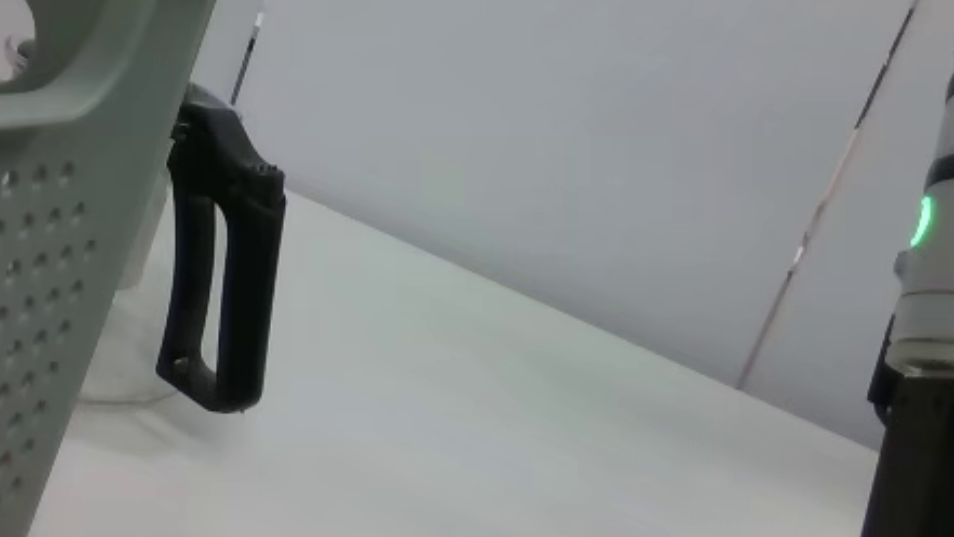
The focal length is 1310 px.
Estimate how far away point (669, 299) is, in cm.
87.3
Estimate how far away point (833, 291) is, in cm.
84.3
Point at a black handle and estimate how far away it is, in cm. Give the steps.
Pixel: (219, 174)
Edge pixels: (213, 410), (231, 110)
Apparent size = √((231 - 213)² + (410 - 110)²) = 301 px
True size ≈ 11.0 cm
Distance = focal length · true size / apparent size = 1310 · 11.0 / 301 = 47.9 cm
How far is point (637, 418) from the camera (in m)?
0.70
